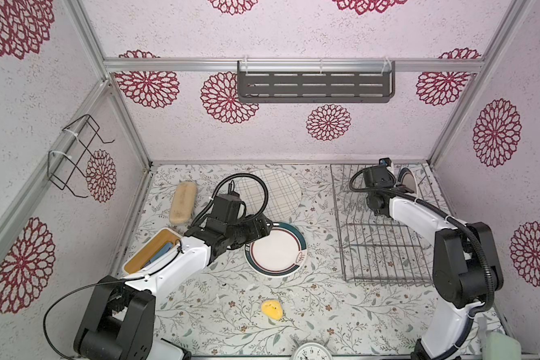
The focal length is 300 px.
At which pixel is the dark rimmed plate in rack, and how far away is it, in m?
(406, 176), 1.050 m
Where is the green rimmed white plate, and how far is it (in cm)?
(272, 265), 93.6 cm
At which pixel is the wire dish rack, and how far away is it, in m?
(374, 249), 0.978 m
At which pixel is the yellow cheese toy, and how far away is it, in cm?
(272, 308), 84.4 cm
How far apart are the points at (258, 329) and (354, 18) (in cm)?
91.4
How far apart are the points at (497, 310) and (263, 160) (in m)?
0.945
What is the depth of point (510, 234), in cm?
88.2
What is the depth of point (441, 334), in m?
0.603
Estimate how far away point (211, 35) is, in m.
0.886
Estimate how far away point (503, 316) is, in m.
0.907
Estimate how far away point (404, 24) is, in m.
0.870
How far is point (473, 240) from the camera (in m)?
0.555
